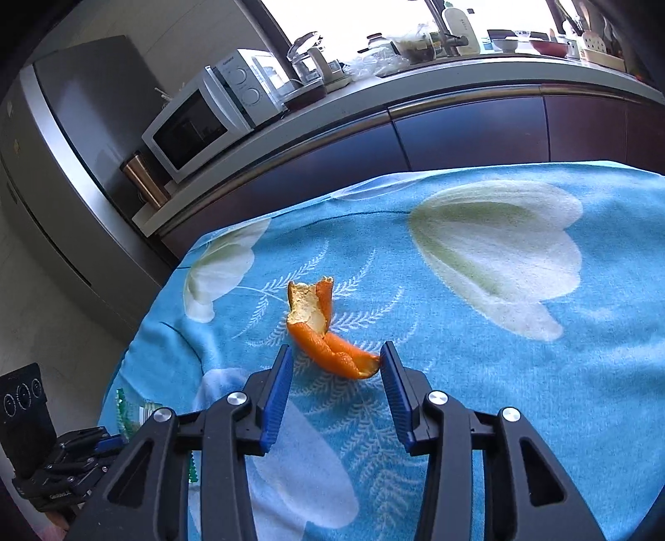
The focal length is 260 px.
Depth estimate for the spot at column 440, row 266, please. Answer: 0.148 meters.
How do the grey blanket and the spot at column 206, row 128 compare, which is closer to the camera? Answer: This photo doesn't show any grey blanket.
From the camera's point of view, which is nearer: the spot at column 217, row 307 or the orange peel? Answer: The orange peel.
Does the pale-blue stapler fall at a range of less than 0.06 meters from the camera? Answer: I don't see the pale-blue stapler anywhere in the frame.
Guess how far the spot at column 491, row 134 is from the lens. Answer: 0.355 meters.
